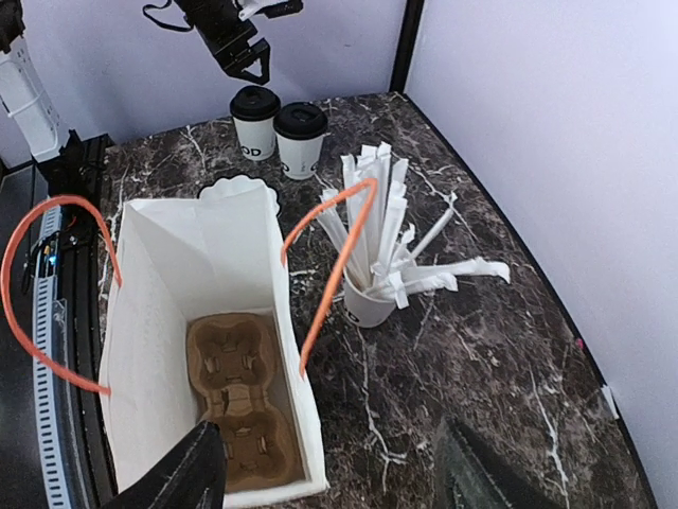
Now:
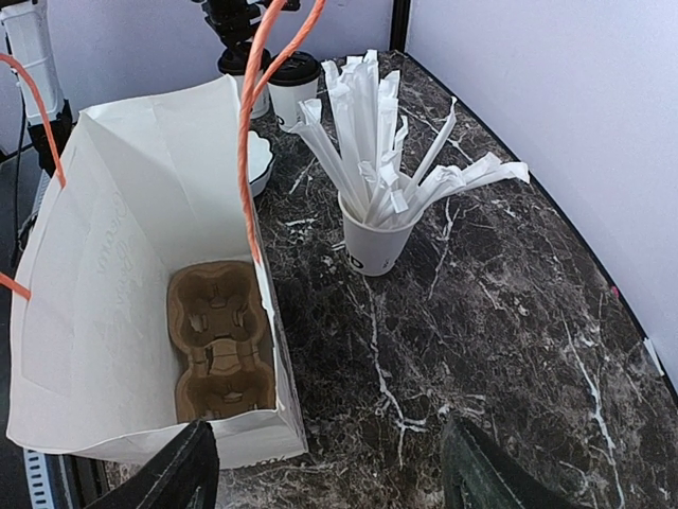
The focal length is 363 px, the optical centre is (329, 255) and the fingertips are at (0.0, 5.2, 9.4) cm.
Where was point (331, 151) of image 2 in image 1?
[342, 234]
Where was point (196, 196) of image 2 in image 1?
[222, 270]
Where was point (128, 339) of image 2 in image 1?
[165, 396]
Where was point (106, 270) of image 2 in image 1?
[148, 342]
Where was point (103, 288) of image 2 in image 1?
[149, 360]
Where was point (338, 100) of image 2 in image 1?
[353, 193]
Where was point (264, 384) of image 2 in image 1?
[272, 423]
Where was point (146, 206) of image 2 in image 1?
[176, 276]
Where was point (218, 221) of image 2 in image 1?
[238, 287]
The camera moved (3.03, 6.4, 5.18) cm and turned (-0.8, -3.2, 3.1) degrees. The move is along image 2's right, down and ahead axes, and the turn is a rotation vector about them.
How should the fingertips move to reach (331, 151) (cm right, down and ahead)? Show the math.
In image 1: (342, 234)
Lens distortion: small
With the camera's turn undone = (342, 234) rotated by (0.8, 3.2, -3.1) degrees = (361, 228)
Disparity in y = 228 - 151 = 77 px
Pixels from centre = 228 - 255 = -27 px
Depth = (focal length · move down - pixels from centre · move ahead) / disparity = (363 · 6.4 - (-27) · 5.18) / 77 = (2323.2 - (-139.86)) / 77 = 2463.06 / 77 = 32.0 cm
Right of the camera ≈ 0.2 cm
Down from the camera ≈ -9.4 cm
Offset = (right, down, depth) - fingertips = (0.2, -9.4, 32.0) - (0.0, 5.2, 9.4) = (0.2, -14.6, 22.6) cm
Would the fingertips close on that exact spot? no
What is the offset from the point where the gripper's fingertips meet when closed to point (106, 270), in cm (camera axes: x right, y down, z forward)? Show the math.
In image 1: (148, 342)
Lens distortion: too large to triangulate
Depth ≈ 22.2 cm
Right of the camera ≈ -15.6 cm
Down from the camera ≈ 1.1 cm
Offset = (right, down, depth) - fingertips = (-15.6, 1.1, 22.2) - (0.0, 5.2, 9.4) = (-15.6, -4.1, 12.8) cm
Would the fingertips close on that exact spot? no
